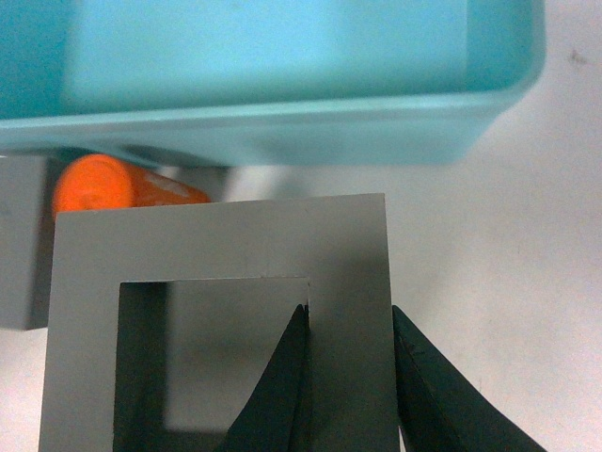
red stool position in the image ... can't see any red stool
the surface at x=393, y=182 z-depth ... 222 mm
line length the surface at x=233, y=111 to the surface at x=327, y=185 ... 102 mm
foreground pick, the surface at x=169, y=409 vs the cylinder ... the surface at x=169, y=409
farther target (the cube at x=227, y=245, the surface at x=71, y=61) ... the surface at x=71, y=61
